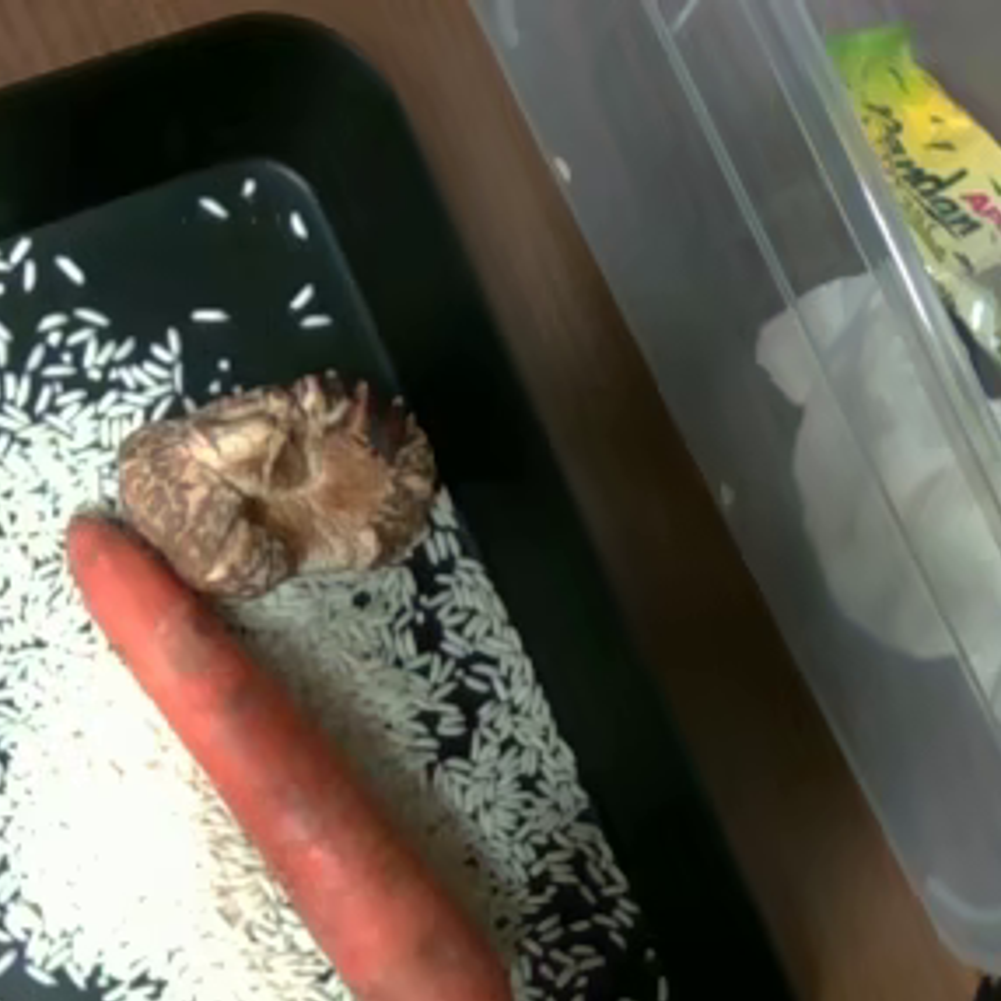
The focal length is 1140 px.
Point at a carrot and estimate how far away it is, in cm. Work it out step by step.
Pixel: (421, 967)
Opposite edges: (240, 819), (330, 746)
Span in the image = √((330 − 240)² + (819 − 746)²) = 116 px
Real span ≈ 2.3 cm
Distance from the camera = focal length × real span / span in the image = 1140 × 2.3 / 116 = 22.6 cm
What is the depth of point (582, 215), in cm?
27.1
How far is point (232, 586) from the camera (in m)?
0.223
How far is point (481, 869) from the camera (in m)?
0.260
